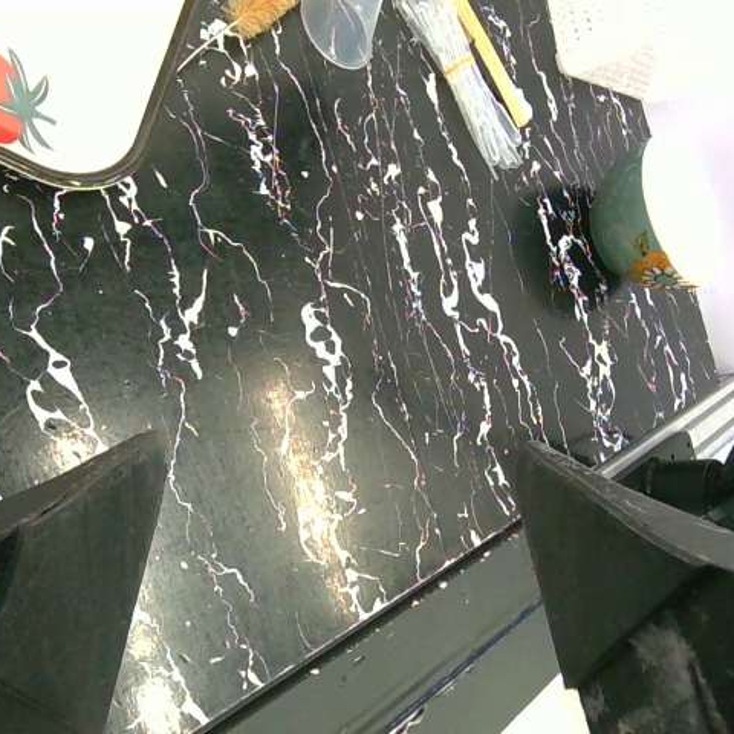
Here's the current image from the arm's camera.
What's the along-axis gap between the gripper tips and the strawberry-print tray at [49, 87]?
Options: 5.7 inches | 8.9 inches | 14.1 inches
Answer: 8.9 inches
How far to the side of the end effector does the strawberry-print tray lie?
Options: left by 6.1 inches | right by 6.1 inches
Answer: left by 6.1 inches
